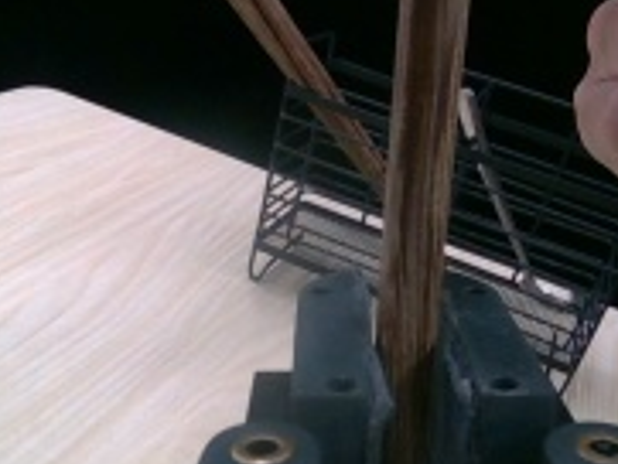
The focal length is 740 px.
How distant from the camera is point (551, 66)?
110.8 cm

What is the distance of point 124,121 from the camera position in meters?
0.657

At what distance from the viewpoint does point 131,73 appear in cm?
141.6

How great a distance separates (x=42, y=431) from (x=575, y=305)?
34.9 centimetres

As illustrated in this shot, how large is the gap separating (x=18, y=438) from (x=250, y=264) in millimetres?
192

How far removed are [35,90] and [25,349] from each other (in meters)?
0.373

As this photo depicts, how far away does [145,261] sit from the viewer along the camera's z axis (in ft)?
1.515

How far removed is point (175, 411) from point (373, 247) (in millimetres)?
228

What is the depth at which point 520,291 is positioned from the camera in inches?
20.57

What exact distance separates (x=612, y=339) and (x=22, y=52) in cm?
132.0

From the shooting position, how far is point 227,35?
1308 mm

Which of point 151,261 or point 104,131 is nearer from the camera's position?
point 151,261

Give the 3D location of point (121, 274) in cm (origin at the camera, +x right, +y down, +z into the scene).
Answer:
(-11.2, 2.6, 44.3)

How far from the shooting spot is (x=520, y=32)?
110.5 cm

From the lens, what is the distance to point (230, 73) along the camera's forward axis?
1.331m

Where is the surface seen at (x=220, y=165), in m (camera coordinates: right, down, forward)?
(-0.073, -0.054, 0.621)

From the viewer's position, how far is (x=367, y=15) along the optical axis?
1194mm

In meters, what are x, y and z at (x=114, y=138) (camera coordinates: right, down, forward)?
(-0.160, -0.077, 0.621)

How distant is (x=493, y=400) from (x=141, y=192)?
19.29 inches
